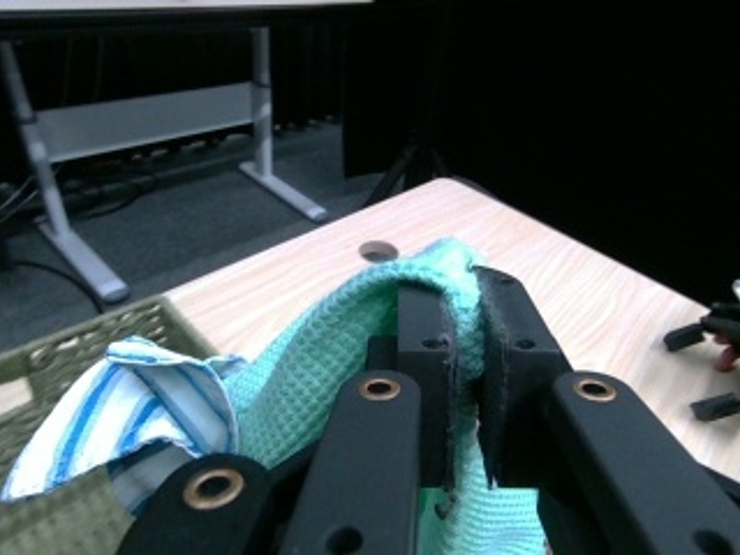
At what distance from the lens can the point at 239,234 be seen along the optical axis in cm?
179.7

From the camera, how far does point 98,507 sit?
352mm

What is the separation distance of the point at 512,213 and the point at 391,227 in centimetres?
19.8

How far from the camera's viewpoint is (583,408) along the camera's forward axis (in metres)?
0.065

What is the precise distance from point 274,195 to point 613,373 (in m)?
1.702

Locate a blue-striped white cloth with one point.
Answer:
[130, 410]

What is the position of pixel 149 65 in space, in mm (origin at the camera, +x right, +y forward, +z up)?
(-733, 1734, 707)

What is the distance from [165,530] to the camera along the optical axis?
52 mm

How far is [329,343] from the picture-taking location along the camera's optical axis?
11.6 cm

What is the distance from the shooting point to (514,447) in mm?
80

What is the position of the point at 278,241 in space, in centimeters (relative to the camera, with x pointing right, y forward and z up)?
(-31.4, 178.7, 12.5)

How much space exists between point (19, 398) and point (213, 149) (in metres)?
2.025

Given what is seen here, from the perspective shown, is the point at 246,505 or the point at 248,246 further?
the point at 248,246

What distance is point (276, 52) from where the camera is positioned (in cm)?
227.9

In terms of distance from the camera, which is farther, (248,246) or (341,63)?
(341,63)

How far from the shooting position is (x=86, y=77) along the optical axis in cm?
164.5

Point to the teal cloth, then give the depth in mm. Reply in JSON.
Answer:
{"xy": [338, 348], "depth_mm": 115}

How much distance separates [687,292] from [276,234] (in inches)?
53.64

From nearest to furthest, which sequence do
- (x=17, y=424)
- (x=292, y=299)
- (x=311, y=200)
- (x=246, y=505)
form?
(x=246, y=505)
(x=17, y=424)
(x=292, y=299)
(x=311, y=200)
